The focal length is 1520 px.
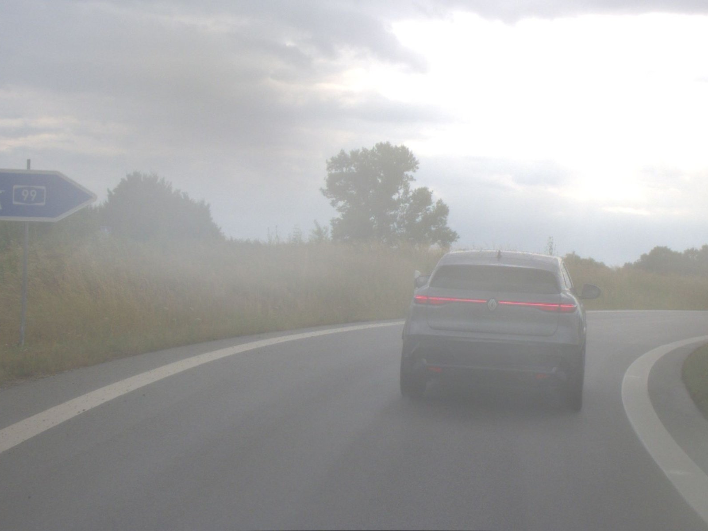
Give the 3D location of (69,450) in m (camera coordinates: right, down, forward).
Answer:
(-1.92, 1.24, 10.23)

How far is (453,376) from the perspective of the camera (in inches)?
536

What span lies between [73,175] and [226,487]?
1417 centimetres

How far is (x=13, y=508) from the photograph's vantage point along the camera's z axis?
833 cm

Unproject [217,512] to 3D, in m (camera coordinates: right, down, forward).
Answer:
(-0.75, 1.34, 8.32)

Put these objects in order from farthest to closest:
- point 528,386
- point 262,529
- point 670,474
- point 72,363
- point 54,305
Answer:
point 54,305
point 72,363
point 528,386
point 670,474
point 262,529

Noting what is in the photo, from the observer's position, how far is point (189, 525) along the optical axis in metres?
7.90

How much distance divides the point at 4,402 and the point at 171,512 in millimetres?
4609

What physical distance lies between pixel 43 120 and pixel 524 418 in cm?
1179

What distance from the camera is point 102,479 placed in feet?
30.4

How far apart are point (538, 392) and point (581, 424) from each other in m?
0.48

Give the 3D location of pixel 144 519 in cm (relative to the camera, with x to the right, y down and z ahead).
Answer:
(-110, 133, 801)

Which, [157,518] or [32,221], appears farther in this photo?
[32,221]

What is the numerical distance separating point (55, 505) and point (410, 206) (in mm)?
6143

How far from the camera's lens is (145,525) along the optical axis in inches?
314

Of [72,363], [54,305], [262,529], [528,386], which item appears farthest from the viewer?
[54,305]

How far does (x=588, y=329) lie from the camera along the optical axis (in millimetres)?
13446

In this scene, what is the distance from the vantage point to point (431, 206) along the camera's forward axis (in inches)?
543

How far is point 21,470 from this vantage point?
30.8 feet

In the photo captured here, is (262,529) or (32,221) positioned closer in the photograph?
(262,529)

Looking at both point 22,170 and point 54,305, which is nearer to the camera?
point 22,170

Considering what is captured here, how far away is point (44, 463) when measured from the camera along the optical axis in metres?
9.67

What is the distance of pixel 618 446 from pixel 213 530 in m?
6.24
